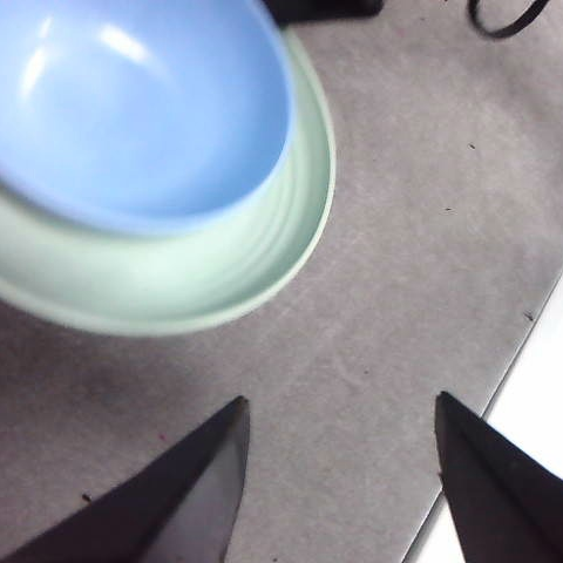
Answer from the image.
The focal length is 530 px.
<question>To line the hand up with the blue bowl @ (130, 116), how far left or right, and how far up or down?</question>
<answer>Move the gripper 4.1 in to the left and 2.2 in up.</answer>
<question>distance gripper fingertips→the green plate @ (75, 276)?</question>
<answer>6.9 in from the fingertips.</answer>
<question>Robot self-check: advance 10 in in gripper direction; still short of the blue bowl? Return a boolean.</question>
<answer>False</answer>
